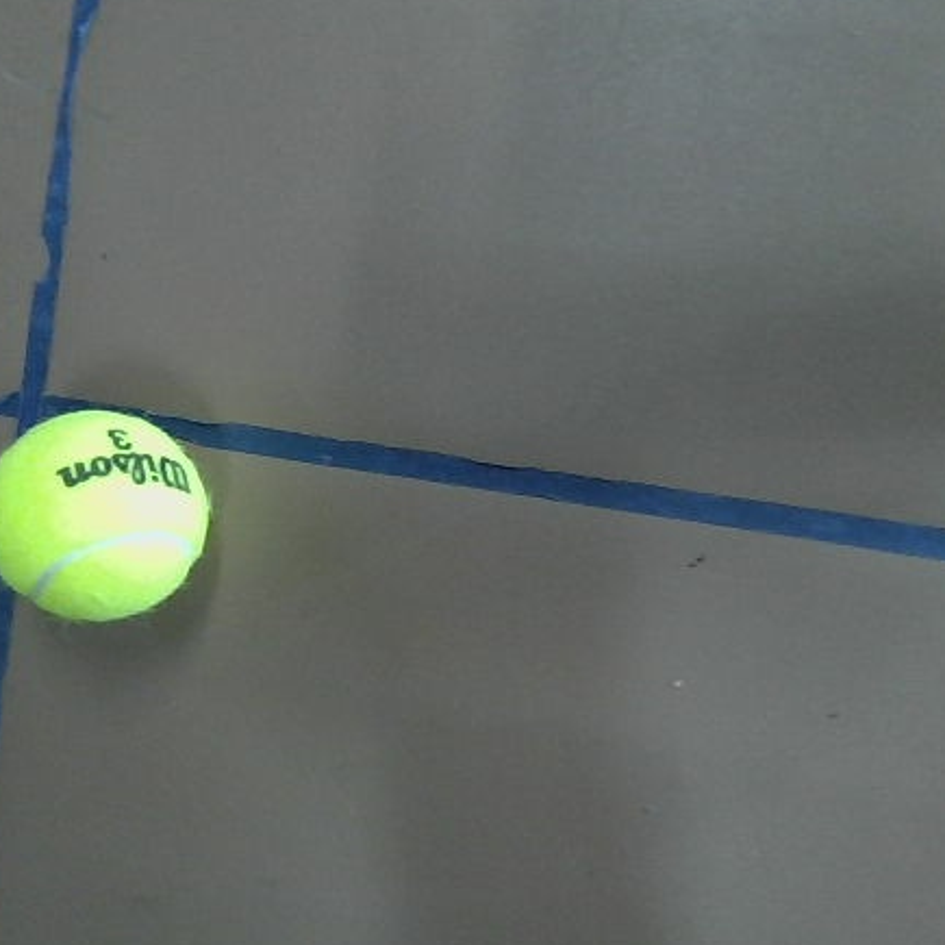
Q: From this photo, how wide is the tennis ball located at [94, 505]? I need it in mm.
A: 66 millimetres
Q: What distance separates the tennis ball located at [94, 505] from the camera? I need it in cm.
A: 30.0 centimetres
